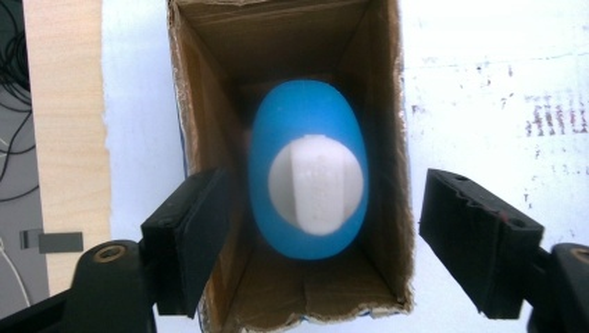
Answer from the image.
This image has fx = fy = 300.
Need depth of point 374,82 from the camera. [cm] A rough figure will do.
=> Estimated at 16 centimetres.
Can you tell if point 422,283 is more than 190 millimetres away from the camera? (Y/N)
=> Y
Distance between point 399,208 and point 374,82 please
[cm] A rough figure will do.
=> Roughly 7 centimetres in a straight line.
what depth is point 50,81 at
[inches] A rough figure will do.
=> About 12 inches from the camera.
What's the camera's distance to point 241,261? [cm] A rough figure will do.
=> About 20 centimetres from the camera.
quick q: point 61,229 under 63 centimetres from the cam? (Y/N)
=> Y
